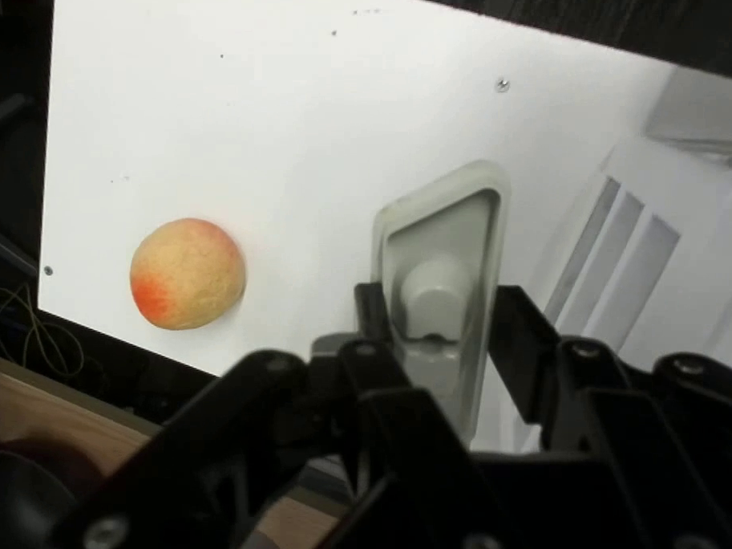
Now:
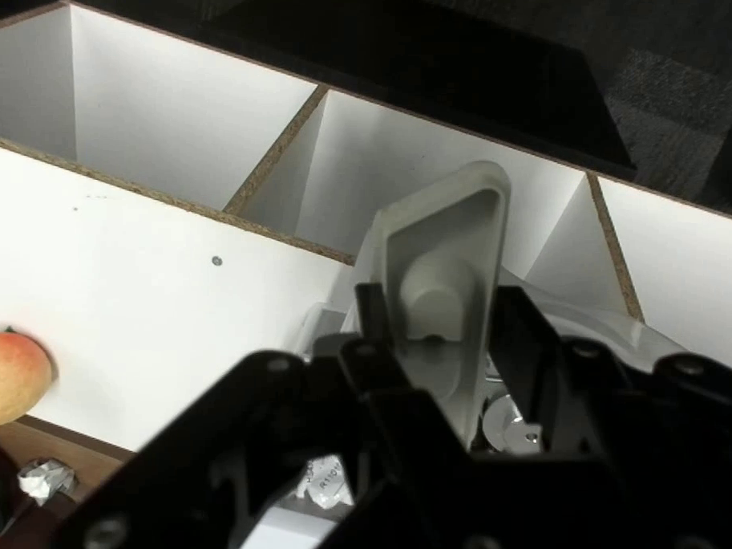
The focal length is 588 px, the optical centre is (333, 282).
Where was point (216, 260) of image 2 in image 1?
[500, 85]
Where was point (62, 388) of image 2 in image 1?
[242, 308]
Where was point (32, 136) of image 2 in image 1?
hidden
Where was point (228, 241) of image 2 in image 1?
[527, 56]
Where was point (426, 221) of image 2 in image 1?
moved
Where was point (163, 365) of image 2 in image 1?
hidden
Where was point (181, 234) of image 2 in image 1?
[462, 53]
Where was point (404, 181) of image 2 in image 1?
hidden
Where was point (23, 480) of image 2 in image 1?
hidden
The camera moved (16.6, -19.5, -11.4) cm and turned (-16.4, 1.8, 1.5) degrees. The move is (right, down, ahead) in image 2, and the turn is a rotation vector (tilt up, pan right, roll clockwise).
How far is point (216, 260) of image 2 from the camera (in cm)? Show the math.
Same point in image 1: (500, 85)
Lens distortion: small
With the camera's turn undone = (500, 85) rotated by (16.4, -1.8, -1.5) degrees = (496, -131)
Parallax in y = -131 - 260 = -391 px
Pixels from centre = -131 - 282 = -413 px
Depth = (focal length * move down - pixels from centre * move ahead) / parallax = (588 * (-19.5) - (-413) * (-11.4)) / (-391) = (-11466 - 4708.2) / (-391) = -16174.2 / (-391) = 41.4 cm
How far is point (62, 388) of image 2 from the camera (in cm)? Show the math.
Same point in image 1: (242, 308)
Lens distortion: small
With the camera's turn undone = (242, 308) rotated by (16.4, -1.8, -1.5) degrees = (218, 139)
Parallax in y = 139 - 388 = -249 px
Pixels from centre = 139 - 282 = -143 px
Depth = (focal length * move down - pixels from centre * move ahead) / parallax = (588 * (-19.5) - (-143) * (-11.4)) / (-249) = (-11466 - 1630.2) / (-249) = -13096.2 / (-249) = 52.6 cm
